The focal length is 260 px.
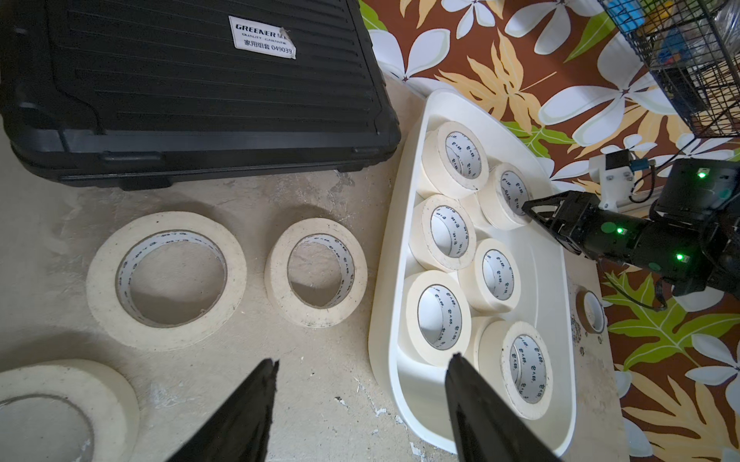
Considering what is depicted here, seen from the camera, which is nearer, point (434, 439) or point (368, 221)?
point (434, 439)

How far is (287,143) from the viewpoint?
276 millimetres

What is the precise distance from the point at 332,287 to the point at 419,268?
0.482 ft

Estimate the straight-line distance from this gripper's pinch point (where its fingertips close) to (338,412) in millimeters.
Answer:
252

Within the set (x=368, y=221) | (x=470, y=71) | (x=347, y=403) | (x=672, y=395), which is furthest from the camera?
(x=672, y=395)

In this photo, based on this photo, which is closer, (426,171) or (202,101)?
(202,101)

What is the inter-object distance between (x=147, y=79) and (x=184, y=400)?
0.881 feet

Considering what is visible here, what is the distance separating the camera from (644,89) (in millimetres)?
485

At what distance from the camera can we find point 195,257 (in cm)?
26.9

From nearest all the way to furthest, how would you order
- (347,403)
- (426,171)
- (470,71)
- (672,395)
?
1. (347,403)
2. (426,171)
3. (470,71)
4. (672,395)

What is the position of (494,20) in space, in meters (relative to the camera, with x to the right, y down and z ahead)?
(0.213, -0.324, 0.432)

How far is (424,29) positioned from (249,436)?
0.564 m

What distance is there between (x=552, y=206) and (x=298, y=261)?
44.3cm

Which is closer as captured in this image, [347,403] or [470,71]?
[347,403]

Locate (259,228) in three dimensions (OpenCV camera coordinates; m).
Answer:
(-0.127, 0.002, 0.309)

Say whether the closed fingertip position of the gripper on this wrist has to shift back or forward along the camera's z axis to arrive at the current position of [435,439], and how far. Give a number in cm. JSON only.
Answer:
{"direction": "forward", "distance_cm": 15.0}

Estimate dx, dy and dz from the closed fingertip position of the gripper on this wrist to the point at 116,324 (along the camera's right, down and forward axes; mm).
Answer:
(-196, 21, 107)

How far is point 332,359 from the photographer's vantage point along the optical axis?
0.308 m

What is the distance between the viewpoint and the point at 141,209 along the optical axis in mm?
258

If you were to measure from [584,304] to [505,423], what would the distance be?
0.755 meters

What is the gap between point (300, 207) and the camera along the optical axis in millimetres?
340

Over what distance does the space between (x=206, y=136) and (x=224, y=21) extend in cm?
13.2

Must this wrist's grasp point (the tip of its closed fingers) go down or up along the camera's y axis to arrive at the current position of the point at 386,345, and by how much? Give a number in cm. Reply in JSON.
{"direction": "down", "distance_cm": 6.0}

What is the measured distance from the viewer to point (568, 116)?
0.557 metres

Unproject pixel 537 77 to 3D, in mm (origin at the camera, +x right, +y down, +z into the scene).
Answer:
(328, -270, 499)

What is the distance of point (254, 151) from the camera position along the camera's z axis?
263 mm

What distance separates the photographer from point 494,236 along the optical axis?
52.0 cm
